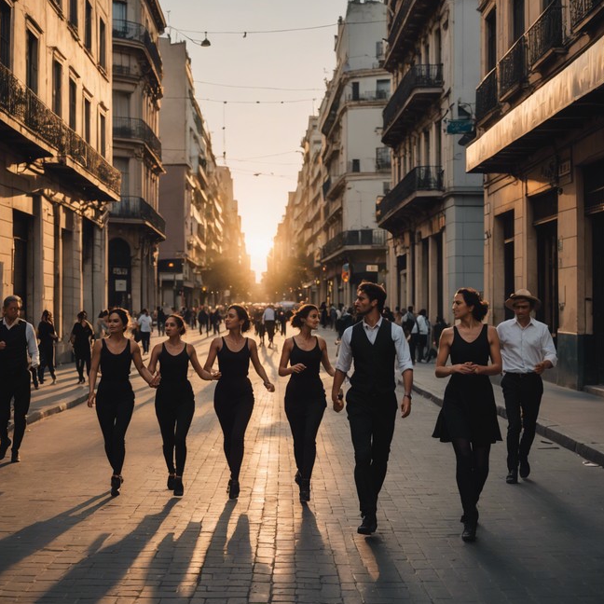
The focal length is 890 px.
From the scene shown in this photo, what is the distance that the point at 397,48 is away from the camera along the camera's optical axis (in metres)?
35.7

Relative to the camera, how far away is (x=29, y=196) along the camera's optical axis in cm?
2155

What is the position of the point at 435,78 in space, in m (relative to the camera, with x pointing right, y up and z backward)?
(4.65, 7.75, -30.76)

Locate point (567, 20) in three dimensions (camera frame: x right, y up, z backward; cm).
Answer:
(504, 536, -1683)

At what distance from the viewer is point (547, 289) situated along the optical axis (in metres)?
19.7

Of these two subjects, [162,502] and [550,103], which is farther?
[550,103]

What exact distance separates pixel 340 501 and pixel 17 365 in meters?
4.26

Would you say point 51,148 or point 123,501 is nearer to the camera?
point 123,501

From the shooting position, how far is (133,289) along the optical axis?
45.9 m

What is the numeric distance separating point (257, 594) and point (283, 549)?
1021 mm

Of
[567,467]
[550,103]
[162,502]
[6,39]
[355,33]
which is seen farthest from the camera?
[355,33]

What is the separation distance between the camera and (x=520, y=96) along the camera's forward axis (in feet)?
65.3

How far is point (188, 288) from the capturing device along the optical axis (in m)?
75.4

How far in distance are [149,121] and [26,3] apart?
27527 mm

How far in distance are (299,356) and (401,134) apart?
3005 cm

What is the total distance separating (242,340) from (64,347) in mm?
18907

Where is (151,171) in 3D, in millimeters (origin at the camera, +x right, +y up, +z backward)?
(-8418, 7271, -49529)

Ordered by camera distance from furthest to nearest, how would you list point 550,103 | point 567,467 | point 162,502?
point 550,103 > point 567,467 > point 162,502

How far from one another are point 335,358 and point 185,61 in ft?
147

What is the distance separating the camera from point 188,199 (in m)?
71.1

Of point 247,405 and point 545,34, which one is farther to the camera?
point 545,34

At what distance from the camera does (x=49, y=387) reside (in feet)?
60.4

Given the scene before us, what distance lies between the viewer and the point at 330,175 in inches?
2829
